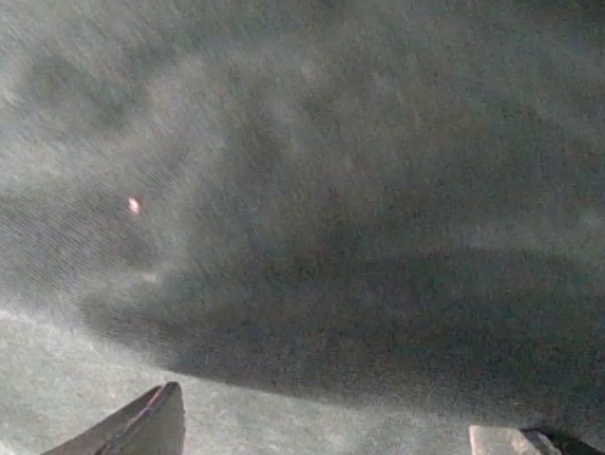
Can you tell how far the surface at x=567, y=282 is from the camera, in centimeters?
I'd estimate 12.1 centimeters.
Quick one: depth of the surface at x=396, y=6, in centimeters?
Depth: 10.1 centimeters.
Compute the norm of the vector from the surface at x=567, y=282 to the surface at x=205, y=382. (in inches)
Looks like 3.5 inches.
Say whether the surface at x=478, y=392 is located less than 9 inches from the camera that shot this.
yes
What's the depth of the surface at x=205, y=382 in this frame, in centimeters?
16.7 centimeters from the camera.
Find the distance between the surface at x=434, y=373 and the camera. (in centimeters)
It's 13.9 centimeters away.
